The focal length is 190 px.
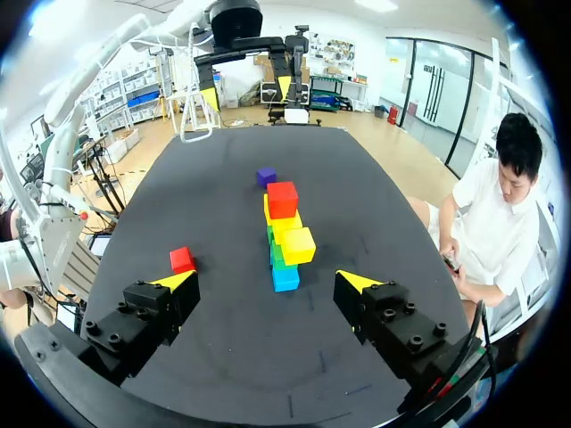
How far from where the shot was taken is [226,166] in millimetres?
462

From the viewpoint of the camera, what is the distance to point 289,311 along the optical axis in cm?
21.8

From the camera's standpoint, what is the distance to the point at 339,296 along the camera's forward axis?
0.307ft

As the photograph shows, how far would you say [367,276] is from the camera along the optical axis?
25.0 cm

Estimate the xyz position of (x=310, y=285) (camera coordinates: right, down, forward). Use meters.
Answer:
(0.052, 0.109, 0.244)

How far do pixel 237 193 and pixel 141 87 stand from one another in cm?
469.2

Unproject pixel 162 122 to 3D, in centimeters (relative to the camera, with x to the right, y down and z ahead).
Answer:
(-232.0, -178.4, 317.0)

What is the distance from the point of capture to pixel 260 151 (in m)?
0.52

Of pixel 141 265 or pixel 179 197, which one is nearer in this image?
pixel 141 265

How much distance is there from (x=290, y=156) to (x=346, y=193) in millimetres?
190

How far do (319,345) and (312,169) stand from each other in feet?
1.25

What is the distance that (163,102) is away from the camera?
310.8 cm

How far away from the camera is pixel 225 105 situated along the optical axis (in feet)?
11.58

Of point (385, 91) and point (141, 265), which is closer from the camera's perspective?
point (141, 265)

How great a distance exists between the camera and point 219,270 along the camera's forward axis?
26.0 cm

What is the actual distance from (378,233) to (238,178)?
12.51 inches

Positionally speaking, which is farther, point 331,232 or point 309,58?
point 309,58

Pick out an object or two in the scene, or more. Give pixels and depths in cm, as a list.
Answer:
- loose red cube (183, 259): 23.8 cm
